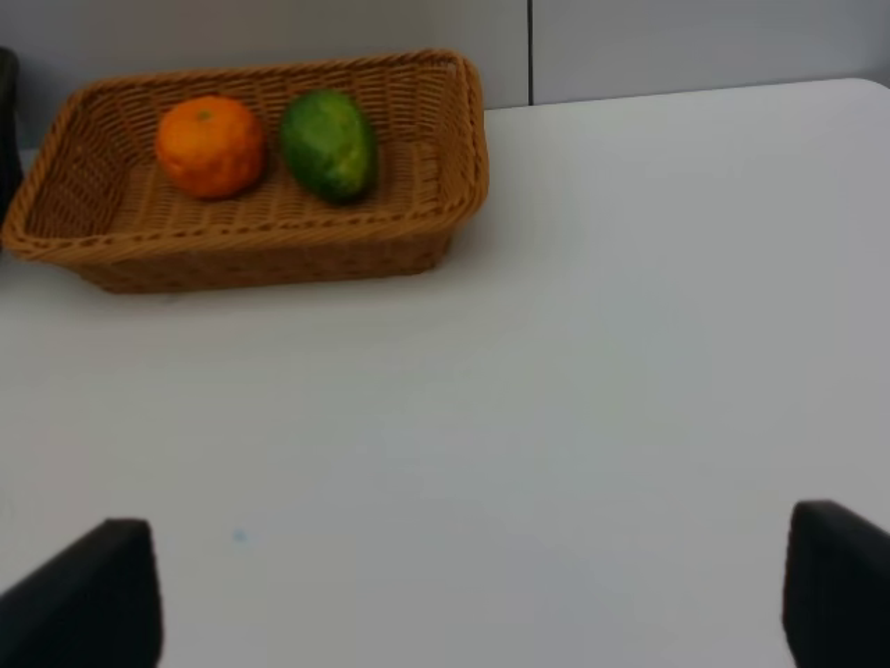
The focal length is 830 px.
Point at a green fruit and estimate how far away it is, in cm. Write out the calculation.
Location: (330, 144)
Opposite edges: (310, 92), (347, 202)
Size in pixels = √((347 - 310)² + (202 - 92)²) = 116 px
Actual size ≈ 8.0 cm
Depth = focal length × actual size / size in pixels = 830 × 8.0 / 116 = 57.2 cm
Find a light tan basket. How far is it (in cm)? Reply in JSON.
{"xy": [252, 237], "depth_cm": 47.2}
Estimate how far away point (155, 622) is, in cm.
11.8
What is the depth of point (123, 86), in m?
0.602
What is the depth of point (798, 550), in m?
0.114
